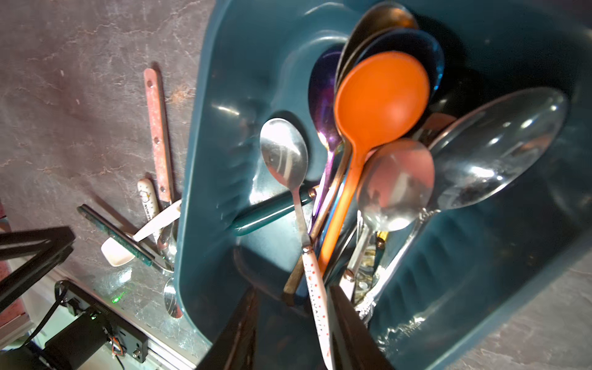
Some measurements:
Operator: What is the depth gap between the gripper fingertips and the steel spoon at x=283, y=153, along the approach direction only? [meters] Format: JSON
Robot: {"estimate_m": 0.086}
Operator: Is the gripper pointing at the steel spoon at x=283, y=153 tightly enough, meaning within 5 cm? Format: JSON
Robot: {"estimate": true}
